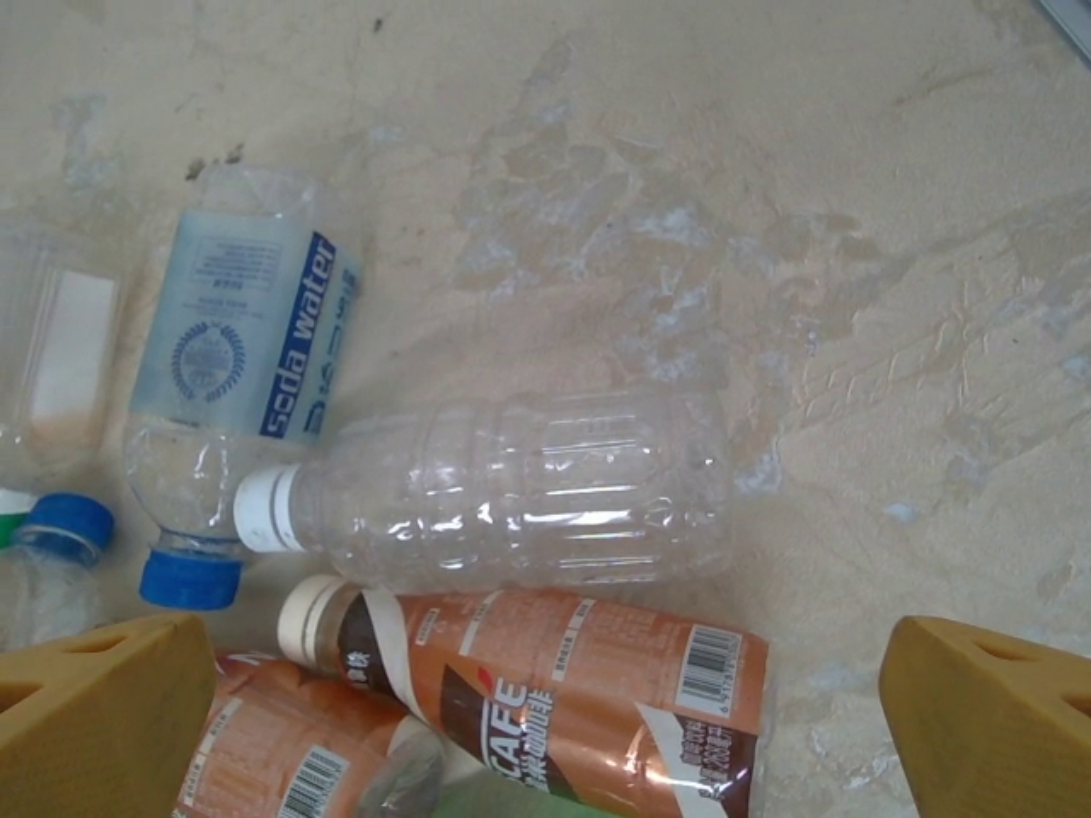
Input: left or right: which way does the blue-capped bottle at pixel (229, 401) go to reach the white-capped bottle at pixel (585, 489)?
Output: Right.
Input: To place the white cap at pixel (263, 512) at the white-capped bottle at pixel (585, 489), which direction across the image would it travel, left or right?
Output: Right.
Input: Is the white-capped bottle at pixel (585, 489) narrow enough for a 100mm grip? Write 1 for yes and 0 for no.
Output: 1
